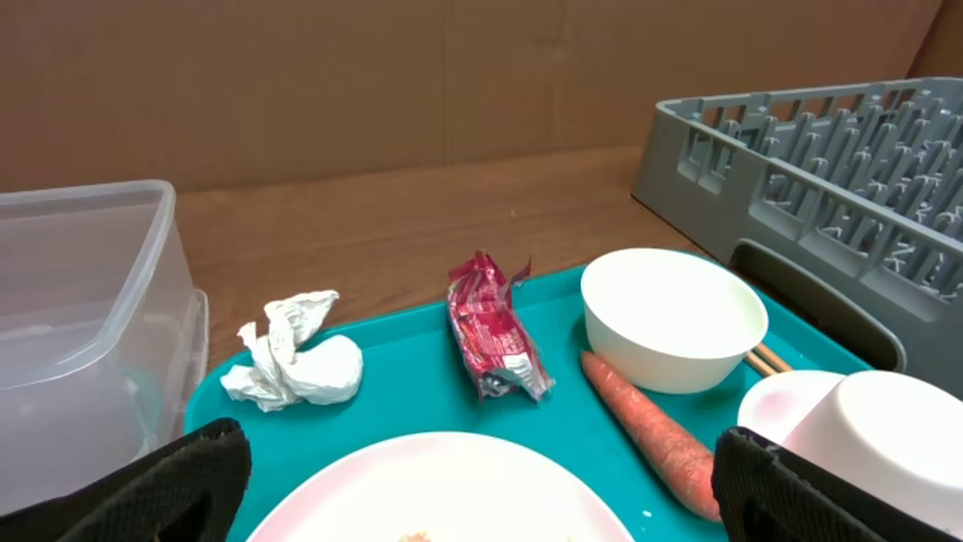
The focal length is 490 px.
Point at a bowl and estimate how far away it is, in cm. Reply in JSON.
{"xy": [677, 318], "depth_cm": 34.9}
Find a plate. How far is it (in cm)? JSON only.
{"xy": [443, 487], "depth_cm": 25.0}
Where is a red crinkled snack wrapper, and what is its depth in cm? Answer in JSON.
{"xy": [503, 363], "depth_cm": 32.2}
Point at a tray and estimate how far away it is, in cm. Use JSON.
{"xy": [416, 398], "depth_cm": 31.1}
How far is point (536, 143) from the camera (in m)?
0.664
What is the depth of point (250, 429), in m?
0.288
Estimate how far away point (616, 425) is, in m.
0.296
